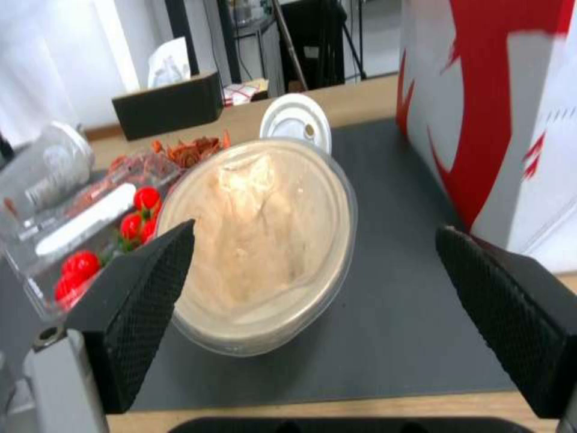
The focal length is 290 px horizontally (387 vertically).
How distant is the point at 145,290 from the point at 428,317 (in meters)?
0.20

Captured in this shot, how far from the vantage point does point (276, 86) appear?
94.27 inches

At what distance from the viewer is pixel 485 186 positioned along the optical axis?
0.754ft

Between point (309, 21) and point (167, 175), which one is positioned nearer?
point (167, 175)

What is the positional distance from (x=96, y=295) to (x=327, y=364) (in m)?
0.17

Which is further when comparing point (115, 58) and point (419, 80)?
point (115, 58)

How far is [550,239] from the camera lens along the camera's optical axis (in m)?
0.21

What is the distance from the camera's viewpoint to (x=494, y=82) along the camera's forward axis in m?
0.20

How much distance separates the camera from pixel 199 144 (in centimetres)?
48.8

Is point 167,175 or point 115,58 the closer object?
point 167,175

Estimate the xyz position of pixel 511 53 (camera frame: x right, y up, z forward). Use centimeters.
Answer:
(14.2, 7.9, 18.6)

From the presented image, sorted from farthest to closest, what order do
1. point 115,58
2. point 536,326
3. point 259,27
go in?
1. point 259,27
2. point 115,58
3. point 536,326

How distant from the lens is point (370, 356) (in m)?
0.21

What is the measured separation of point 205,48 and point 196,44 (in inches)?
3.18

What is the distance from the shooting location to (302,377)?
0.21 meters

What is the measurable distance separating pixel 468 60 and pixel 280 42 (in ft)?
8.28

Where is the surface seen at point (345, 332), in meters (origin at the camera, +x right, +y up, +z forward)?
(0.042, -0.068, 0.227)

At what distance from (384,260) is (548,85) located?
5.88 inches

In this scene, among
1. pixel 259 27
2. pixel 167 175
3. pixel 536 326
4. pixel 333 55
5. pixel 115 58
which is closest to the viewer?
pixel 536 326

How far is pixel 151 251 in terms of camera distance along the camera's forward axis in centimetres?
9.7

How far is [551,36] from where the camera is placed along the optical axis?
159 millimetres

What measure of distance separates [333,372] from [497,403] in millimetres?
99

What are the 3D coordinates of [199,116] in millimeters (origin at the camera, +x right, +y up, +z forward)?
(-218, 180, 690)
